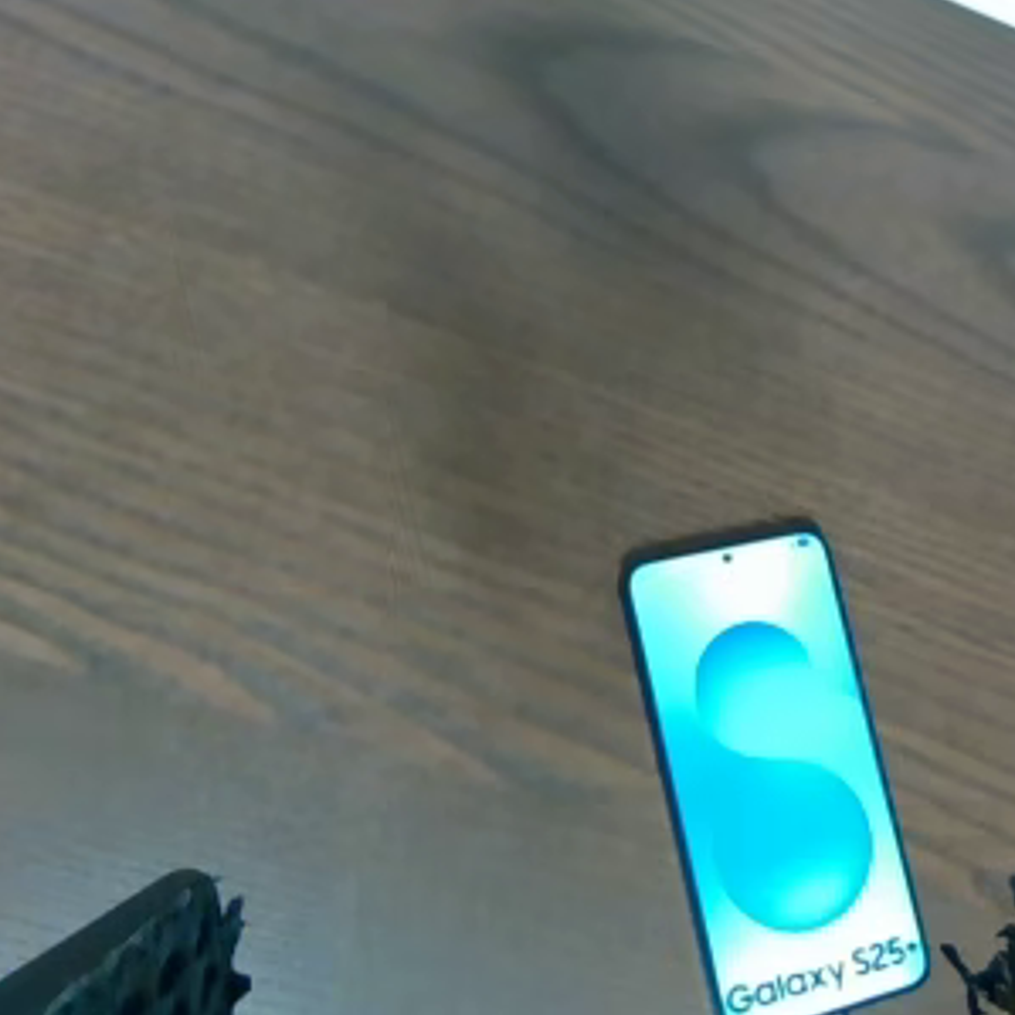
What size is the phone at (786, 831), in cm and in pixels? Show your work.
Physical size ≈ 16.2 cm
Edge pixels: (717, 530), (828, 1013)
Size in pixels = √((828 − 717)² + (1013 − 530)²) = 496 px
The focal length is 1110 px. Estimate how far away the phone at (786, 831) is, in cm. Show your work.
Distance = focal length × physical size / size in pixels = 1110 × 16.2 / 496 = 36.3 cm
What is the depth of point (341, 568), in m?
0.353
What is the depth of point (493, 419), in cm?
37.4
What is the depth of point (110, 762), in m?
0.327
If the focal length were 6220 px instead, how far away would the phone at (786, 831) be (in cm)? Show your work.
Distance = focal length × physical size / size in pixels = 6220 × 16.2 / 496 = 203.2 cm
